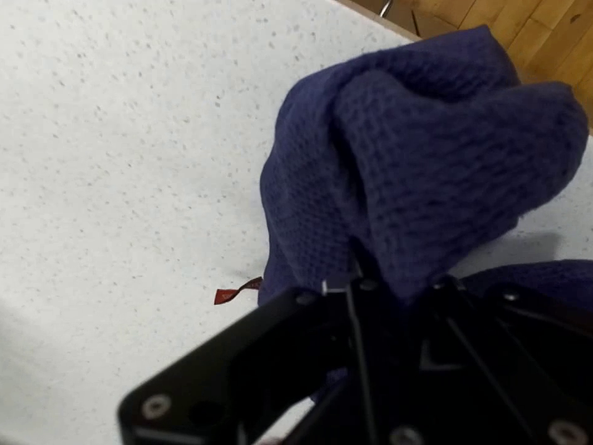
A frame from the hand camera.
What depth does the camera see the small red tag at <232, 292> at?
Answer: 31.9 cm
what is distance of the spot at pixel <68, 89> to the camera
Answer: 27.3 cm
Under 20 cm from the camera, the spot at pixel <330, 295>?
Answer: Yes
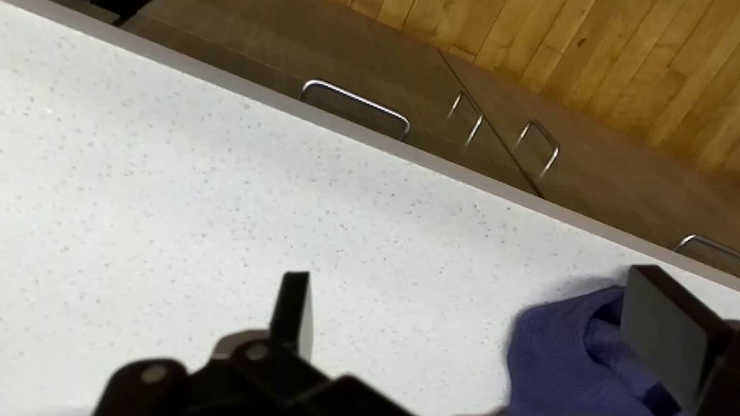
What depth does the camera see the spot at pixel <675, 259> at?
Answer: 50.4 cm
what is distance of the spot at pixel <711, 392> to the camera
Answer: 9.3 cm
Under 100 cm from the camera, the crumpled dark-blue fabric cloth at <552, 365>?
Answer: Yes
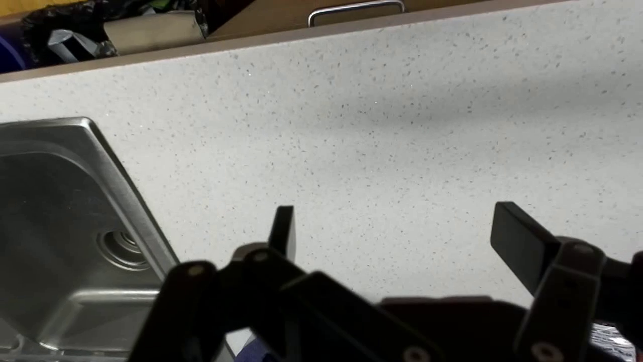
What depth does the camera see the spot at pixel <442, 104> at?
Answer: 30.4 cm
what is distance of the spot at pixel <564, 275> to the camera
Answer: 9.5 cm
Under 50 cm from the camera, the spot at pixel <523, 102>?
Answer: Yes
